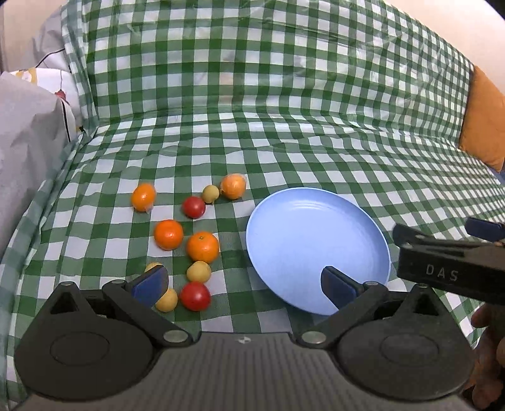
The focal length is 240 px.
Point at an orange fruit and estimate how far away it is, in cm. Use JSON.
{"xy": [202, 247], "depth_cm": 26.7}
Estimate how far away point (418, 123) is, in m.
0.636
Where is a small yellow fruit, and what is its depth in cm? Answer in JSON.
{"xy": [199, 271], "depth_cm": 25.0}
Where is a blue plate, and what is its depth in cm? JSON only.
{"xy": [302, 230], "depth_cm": 32.5}
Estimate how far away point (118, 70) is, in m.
0.418
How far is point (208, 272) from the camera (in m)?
0.256
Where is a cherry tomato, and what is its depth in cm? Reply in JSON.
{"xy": [195, 296], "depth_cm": 22.4}
